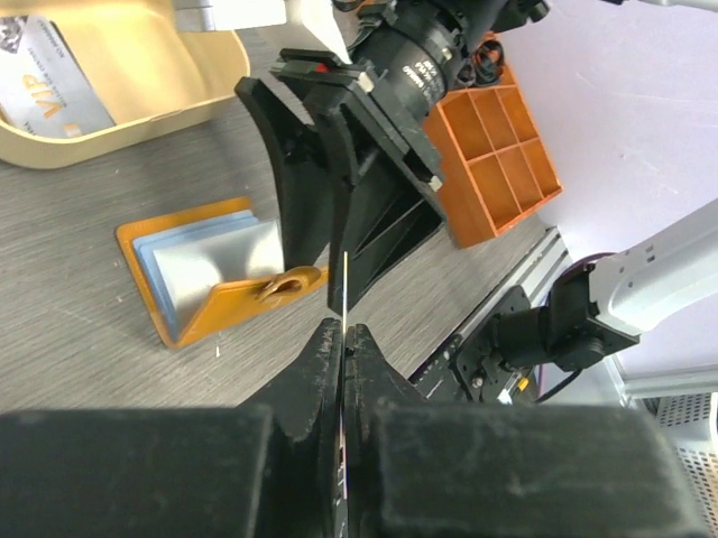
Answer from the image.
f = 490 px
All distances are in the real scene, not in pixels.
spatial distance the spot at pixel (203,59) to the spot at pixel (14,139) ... 170 mm
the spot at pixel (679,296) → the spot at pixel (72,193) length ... 451 mm
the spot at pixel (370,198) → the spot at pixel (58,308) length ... 184 mm
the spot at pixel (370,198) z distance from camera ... 240 mm
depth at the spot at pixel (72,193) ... 286 mm
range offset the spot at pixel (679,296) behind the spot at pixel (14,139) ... 151 mm
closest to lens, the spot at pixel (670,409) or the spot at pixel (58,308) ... the spot at pixel (58,308)
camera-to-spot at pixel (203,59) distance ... 373 mm
